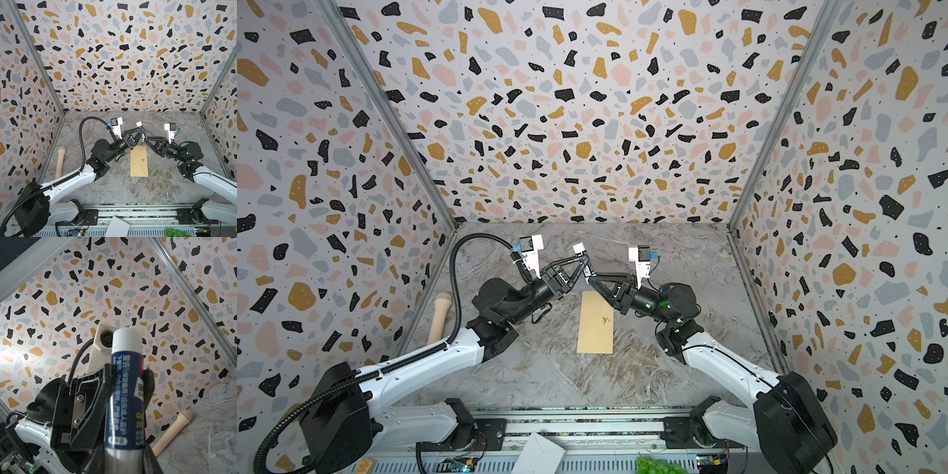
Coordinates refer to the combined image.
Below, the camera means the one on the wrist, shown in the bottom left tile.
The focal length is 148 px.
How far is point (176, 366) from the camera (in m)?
0.766
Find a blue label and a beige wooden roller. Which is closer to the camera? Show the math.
Blue label: at (125, 397), depth ~ 9.2 cm
Beige wooden roller: at (171, 433), depth ~ 60.4 cm
Depths: 9.2 < 60.4
Answer: blue label
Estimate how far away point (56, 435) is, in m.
0.150
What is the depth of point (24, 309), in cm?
72.3
